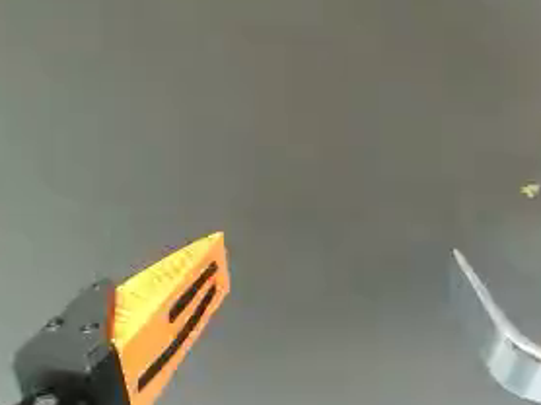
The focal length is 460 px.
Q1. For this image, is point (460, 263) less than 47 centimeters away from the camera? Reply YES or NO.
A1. YES.

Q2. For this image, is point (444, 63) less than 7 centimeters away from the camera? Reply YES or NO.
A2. NO.

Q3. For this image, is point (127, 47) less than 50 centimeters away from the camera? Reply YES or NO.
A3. YES.

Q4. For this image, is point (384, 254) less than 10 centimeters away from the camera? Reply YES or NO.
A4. NO.

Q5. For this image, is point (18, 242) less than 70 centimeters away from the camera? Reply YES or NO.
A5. YES.

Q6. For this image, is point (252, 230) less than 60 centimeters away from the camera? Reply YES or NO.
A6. YES.

